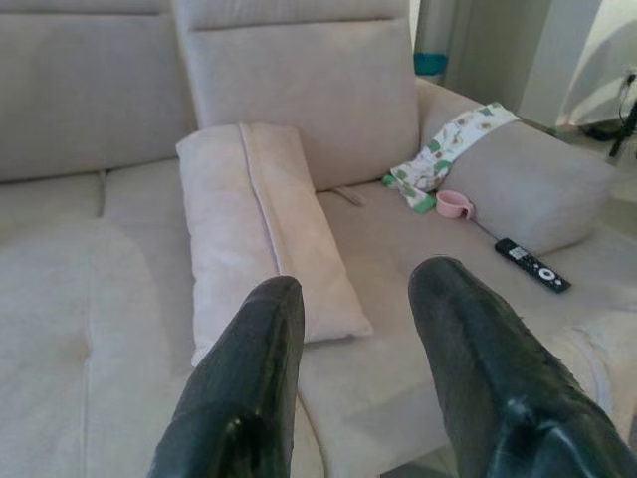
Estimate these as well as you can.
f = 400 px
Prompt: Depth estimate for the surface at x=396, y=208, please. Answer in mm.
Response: about 990 mm

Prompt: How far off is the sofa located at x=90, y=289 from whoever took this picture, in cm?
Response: about 74.8 cm

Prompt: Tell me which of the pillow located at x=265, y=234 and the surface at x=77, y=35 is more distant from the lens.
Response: the surface at x=77, y=35

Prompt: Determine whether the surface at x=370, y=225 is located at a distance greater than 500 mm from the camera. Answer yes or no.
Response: yes

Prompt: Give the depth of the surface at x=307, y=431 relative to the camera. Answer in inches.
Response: about 22.1 in

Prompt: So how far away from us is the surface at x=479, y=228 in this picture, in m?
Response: about 0.947 m

